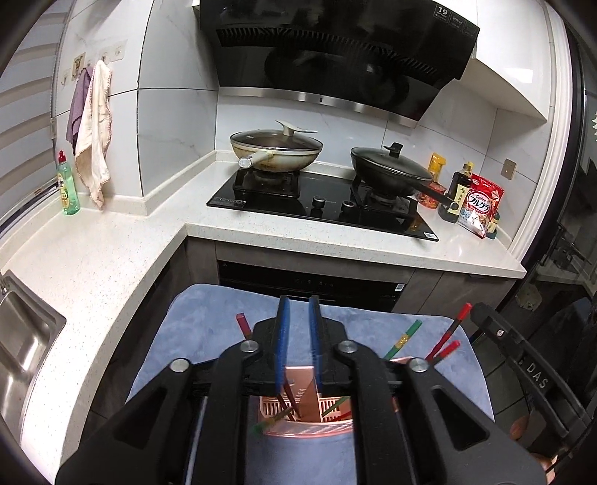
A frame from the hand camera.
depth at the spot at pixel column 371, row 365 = 6.7 cm
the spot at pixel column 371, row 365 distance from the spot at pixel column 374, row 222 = 67.5 cm
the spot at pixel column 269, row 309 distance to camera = 44.6 cm
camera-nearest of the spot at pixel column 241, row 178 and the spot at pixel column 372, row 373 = the spot at pixel column 372, row 373
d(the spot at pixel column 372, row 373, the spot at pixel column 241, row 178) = 75.9 cm
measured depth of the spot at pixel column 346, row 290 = 69.0 cm
